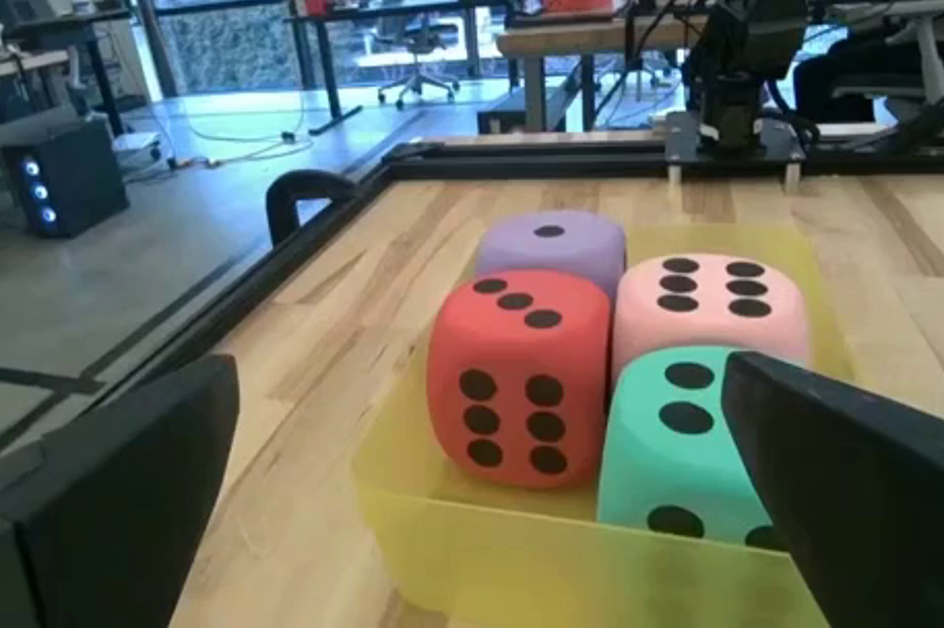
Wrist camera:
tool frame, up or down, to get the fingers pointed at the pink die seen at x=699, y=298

To aim directly at the pink die seen at x=699, y=298, the end effector must shift, in its own frame, down.

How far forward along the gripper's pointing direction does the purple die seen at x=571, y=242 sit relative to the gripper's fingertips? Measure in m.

Approx. 0.253 metres.

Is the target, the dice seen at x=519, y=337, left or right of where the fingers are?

Hmm, right.

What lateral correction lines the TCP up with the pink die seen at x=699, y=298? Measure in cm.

Should be 10.8 centimetres to the right.

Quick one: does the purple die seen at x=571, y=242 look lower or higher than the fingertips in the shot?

In the shot, the purple die seen at x=571, y=242 appears higher than the fingertips.

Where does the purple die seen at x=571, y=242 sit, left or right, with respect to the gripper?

Right, that's it.

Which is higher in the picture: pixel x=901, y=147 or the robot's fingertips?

In the picture, pixel x=901, y=147 appears higher than the robot's fingertips.

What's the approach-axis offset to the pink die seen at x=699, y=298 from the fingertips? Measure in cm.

Close to 17.7 centimetres.

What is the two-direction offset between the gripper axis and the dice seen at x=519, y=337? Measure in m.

To line the gripper up with the dice seen at x=519, y=337 in its own frame, it should move 0.027 metres to the right and 0.072 metres down.

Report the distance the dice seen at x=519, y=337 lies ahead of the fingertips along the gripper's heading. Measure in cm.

About 16.1 centimetres.

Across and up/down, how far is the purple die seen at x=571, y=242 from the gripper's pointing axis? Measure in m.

Move 0.066 metres to the right and 0.060 metres down.

